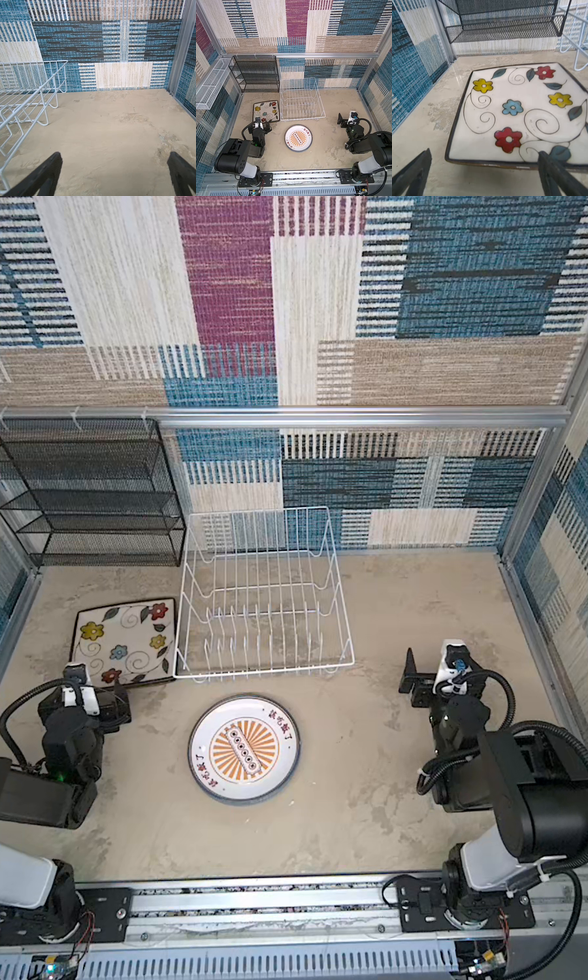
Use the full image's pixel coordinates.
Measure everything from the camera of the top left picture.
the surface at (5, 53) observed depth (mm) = 499
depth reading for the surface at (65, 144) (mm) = 276
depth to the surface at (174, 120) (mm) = 292
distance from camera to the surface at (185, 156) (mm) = 207
